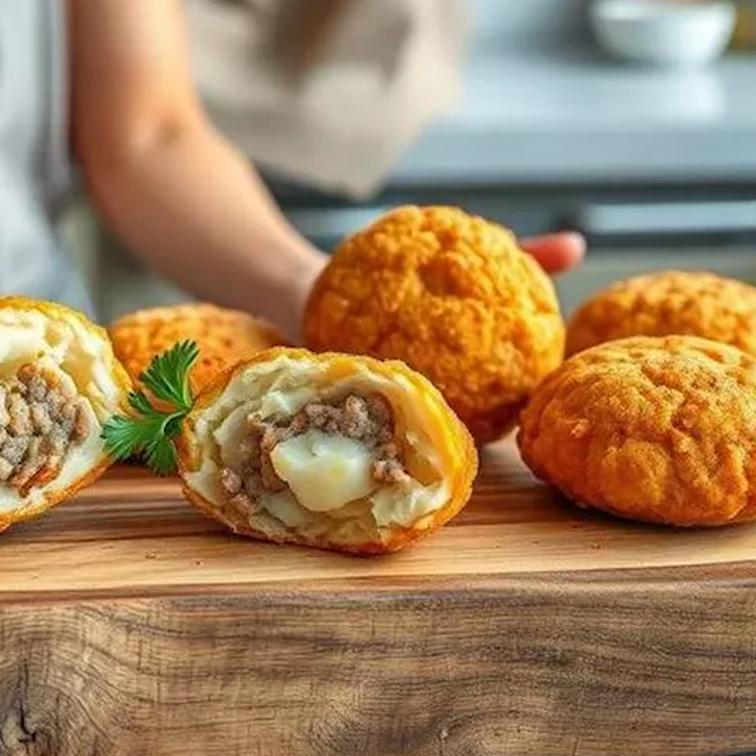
the white ceramic bowl at (662, 29) depth value - 2.77 meters.
camera depth of the beige dish towel - 2.65 meters.
depth at point (688, 529) - 1.59 meters.
